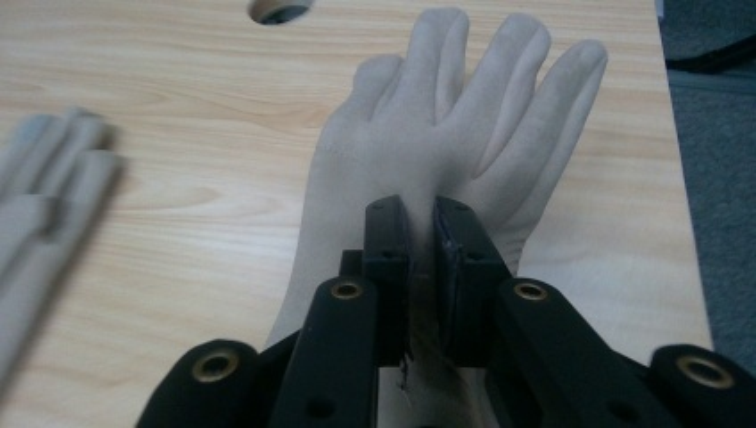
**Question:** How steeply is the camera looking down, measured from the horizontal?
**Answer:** 60 deg

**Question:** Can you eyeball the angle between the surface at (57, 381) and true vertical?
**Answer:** 90 deg

